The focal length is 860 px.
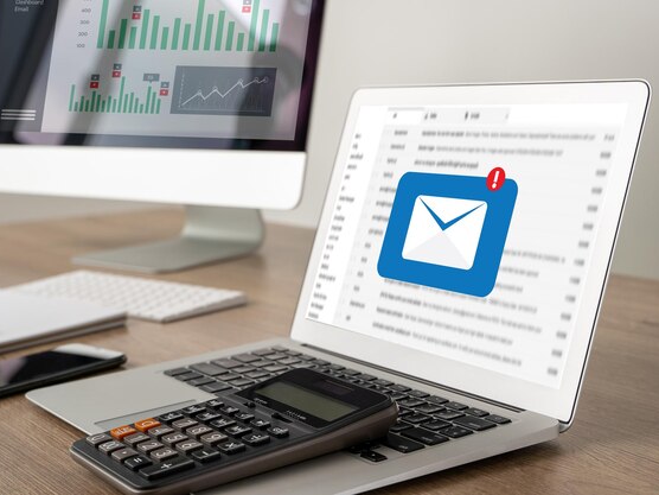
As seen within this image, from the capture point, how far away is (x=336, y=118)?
5.15ft

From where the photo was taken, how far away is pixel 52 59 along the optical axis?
1123mm

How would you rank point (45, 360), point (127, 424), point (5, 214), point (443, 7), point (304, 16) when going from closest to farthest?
1. point (127, 424)
2. point (45, 360)
3. point (304, 16)
4. point (443, 7)
5. point (5, 214)

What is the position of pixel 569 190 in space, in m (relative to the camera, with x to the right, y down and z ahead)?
(0.17, -0.04, 0.63)

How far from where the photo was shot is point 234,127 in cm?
104

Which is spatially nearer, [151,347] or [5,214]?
[151,347]

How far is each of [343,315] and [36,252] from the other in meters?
0.74

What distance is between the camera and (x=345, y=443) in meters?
0.53

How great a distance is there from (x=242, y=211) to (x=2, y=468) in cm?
82

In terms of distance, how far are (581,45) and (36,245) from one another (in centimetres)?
88

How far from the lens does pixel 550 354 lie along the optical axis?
1.97 feet

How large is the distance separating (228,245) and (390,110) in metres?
0.60

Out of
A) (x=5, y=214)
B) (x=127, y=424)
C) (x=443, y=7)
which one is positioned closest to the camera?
(x=127, y=424)

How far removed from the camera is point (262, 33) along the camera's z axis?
1.02 meters

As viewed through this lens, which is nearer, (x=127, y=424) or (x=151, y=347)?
(x=127, y=424)

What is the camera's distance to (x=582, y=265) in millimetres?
606

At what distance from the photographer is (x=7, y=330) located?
84cm

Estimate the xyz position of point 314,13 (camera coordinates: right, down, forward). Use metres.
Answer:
(-0.02, -0.27, 1.01)

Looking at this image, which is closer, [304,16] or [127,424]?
[127,424]

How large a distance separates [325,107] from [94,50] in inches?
22.3

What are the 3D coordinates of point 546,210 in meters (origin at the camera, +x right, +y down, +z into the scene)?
(0.16, -0.03, 0.64)

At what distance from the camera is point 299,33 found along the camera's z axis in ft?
3.32

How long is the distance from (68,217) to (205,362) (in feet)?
3.26
